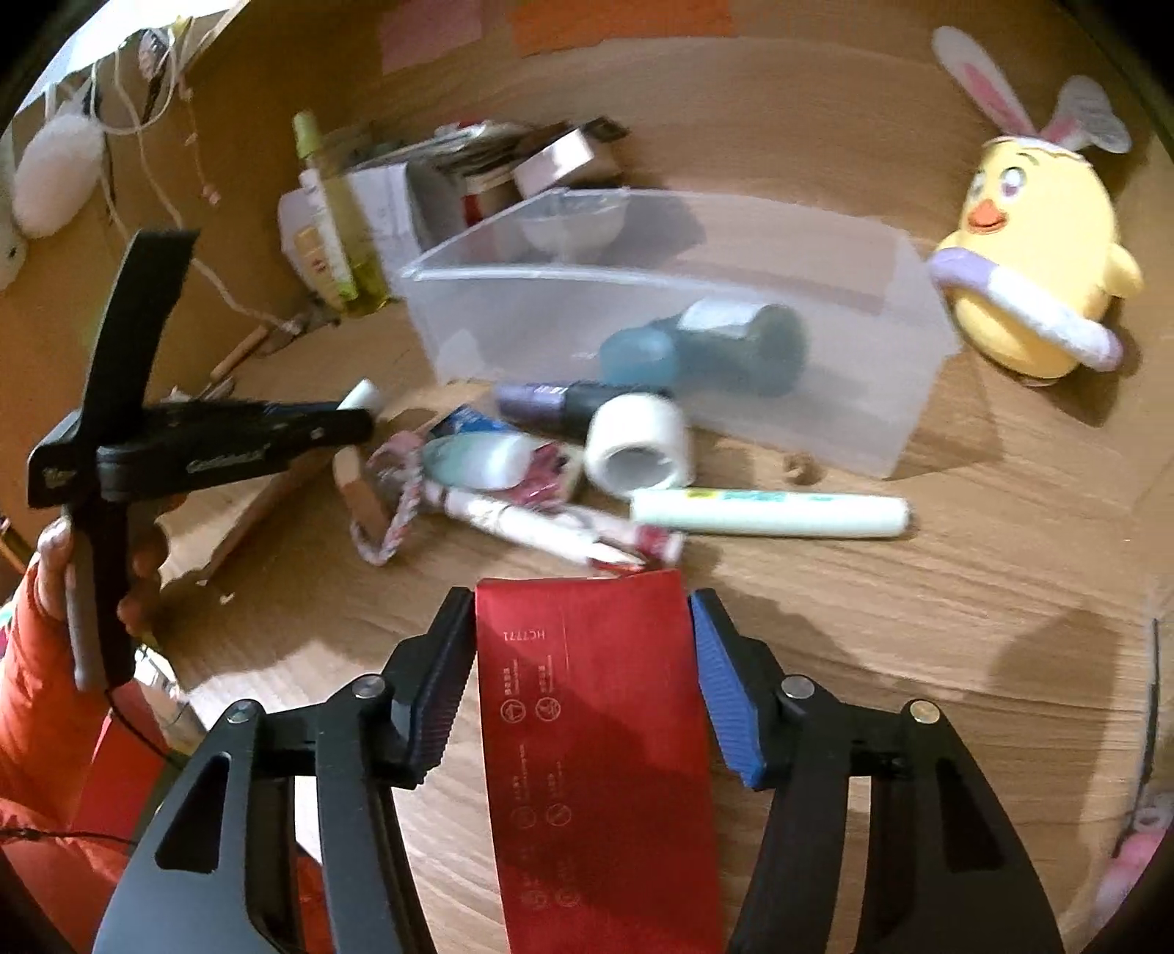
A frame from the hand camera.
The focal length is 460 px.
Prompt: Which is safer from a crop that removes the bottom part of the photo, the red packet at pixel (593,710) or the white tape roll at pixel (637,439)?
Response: the white tape roll

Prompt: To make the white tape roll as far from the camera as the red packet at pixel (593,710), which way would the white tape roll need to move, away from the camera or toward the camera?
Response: toward the camera

